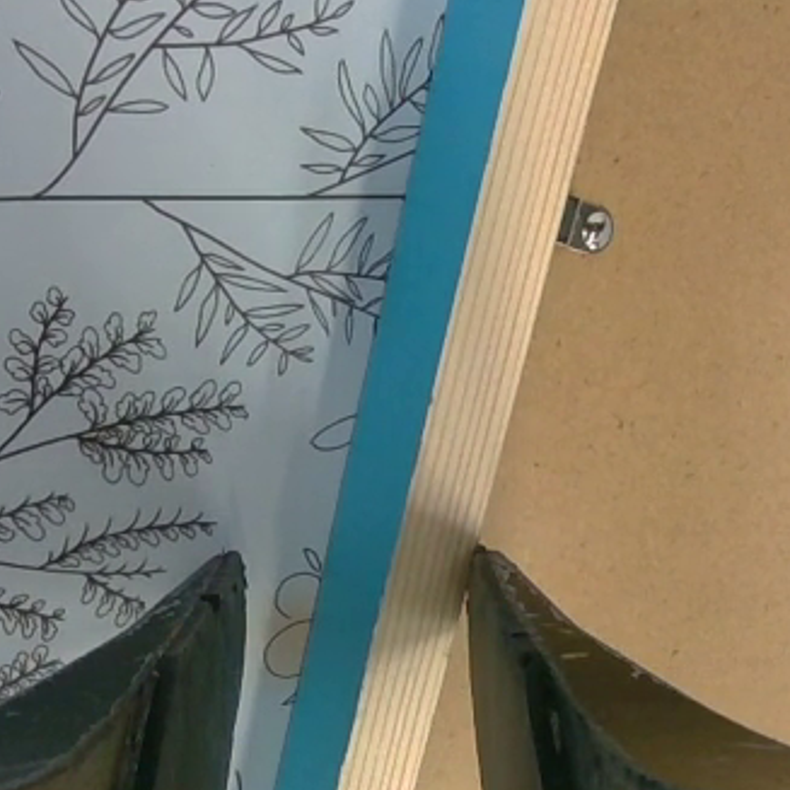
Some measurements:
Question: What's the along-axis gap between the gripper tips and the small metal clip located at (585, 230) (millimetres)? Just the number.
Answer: 42

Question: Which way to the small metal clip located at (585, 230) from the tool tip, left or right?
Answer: right

